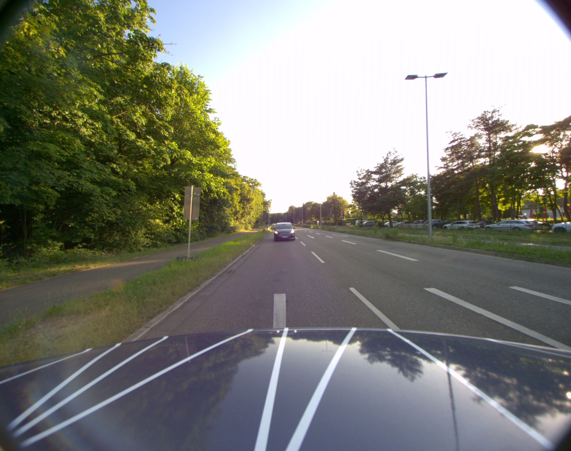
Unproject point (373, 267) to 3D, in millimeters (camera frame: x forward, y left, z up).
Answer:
(7041, -3058, -1410)

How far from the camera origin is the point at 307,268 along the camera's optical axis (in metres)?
7.28

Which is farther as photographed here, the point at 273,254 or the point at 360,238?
the point at 360,238

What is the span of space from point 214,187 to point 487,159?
1758 inches

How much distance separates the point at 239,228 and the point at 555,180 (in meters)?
45.3

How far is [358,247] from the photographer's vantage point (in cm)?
1270

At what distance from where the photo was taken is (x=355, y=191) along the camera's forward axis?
41.3 m

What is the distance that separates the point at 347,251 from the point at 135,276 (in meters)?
9.42

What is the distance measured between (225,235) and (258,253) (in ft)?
55.2

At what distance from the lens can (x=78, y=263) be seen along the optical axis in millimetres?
7672

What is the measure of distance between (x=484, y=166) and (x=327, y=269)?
149ft

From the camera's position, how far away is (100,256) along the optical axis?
8831 millimetres

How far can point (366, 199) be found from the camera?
39339mm

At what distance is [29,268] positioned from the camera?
300 inches

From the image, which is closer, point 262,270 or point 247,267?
point 262,270

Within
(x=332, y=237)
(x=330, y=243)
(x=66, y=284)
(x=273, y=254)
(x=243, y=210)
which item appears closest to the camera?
(x=66, y=284)

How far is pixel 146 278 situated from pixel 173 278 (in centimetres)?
71

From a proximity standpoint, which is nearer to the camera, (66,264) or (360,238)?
(66,264)

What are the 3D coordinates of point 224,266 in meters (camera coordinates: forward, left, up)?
(7.59, 2.34, -1.46)

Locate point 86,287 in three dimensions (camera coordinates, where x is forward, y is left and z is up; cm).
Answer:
(527, 526, -157)

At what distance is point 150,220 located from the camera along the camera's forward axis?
11.5 metres

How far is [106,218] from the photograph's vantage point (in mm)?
8883

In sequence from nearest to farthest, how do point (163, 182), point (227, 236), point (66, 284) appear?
point (66, 284) < point (163, 182) < point (227, 236)
